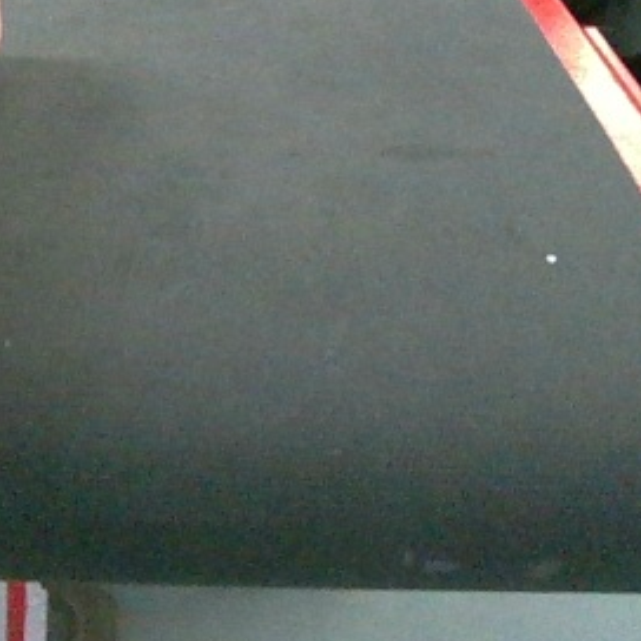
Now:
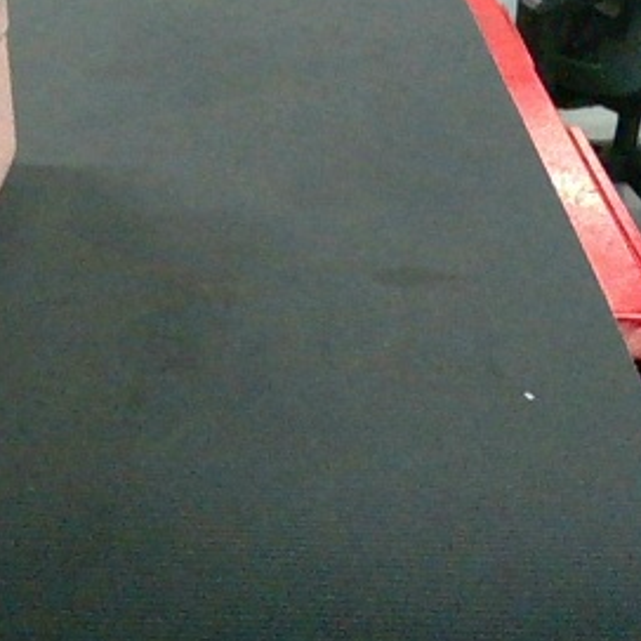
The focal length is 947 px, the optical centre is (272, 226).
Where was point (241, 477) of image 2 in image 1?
[239, 334]
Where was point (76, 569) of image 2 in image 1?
[56, 423]
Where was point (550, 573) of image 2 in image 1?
[580, 427]
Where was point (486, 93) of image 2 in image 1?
[496, 1]
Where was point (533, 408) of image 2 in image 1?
[556, 270]
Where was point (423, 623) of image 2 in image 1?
[440, 478]
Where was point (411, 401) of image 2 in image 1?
[423, 265]
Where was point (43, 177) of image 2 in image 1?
[30, 67]
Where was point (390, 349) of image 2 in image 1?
[399, 219]
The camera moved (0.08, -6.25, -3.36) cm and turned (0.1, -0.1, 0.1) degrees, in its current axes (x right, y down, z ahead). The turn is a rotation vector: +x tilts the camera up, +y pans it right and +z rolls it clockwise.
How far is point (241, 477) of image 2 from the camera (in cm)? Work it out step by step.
Same point in image 1: (239, 334)
Lens distortion: small
Corrected for the turn = (239, 334) rotated by (-0.1, 0.1, -0.1) degrees = (241, 336)
Parallax in y = 336 − 477 = -141 px
Pixels from centre = 336 − 226 = 110 px
Depth = (focal length × move down − pixels from centre × move ahead) / parallax = (947 × (-6.25) − 110 × (-3.36)) / (-141) = (-5918.75 − (-369.6)) / (-141) = -5549.15 / (-141) = 39.4 cm
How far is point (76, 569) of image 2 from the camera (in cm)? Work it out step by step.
Same point in image 1: (56, 423)
Lens distortion: small
Corrected for the turn = (56, 423) rotated by (-0.1, 0.1, -0.1) degrees = (58, 425)
Parallax in y = 425 − 569 = -144 px
Pixels from centre = 425 − 226 = 199 px
Depth = (focal length × move down − pixels from centre × move ahead) / parallax = (947 × (-6.25) − 199 × (-3.36)) / (-144) = (-5918.75 − (-668.64)) / (-144) = -5250.11 / (-144) = 36.5 cm
